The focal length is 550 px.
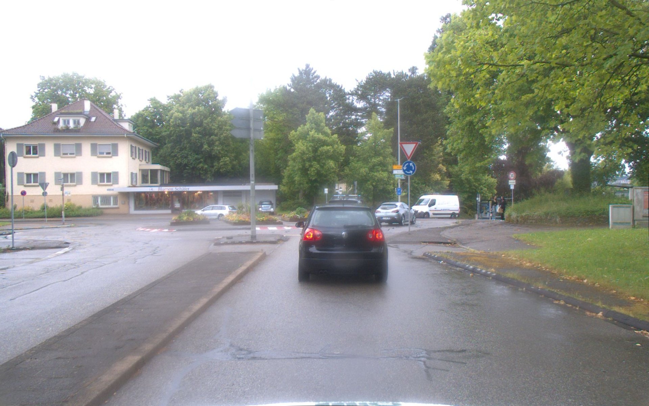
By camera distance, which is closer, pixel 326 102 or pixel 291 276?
pixel 291 276

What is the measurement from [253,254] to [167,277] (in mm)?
4638

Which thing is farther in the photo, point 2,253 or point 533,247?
point 2,253

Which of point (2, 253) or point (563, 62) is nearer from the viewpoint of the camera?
point (563, 62)

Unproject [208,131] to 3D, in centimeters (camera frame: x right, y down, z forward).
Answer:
(-1755, -941, 7879)

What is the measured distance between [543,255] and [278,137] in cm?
6175

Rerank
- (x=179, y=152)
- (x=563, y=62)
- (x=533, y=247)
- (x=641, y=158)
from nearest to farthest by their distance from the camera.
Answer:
(x=563, y=62)
(x=533, y=247)
(x=641, y=158)
(x=179, y=152)

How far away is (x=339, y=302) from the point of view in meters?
8.35

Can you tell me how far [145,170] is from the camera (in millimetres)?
73368

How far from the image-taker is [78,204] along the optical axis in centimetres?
6381

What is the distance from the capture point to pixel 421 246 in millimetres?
18291

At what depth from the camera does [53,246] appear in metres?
21.1

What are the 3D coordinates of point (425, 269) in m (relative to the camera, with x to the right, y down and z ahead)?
(2.16, 1.50, 12.31)

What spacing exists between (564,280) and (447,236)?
460 inches

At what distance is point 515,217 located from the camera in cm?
3030

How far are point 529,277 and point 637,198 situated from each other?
1173 cm

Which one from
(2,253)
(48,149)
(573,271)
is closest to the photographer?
(573,271)

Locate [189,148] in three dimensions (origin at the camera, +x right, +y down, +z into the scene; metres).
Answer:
(-20.04, -6.95, 78.06)

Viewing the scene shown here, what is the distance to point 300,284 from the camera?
9983 millimetres

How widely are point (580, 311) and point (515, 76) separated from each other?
19.0 ft

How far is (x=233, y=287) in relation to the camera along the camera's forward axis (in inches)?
378

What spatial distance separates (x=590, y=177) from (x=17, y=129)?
61133 millimetres

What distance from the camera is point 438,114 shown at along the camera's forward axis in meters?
72.4
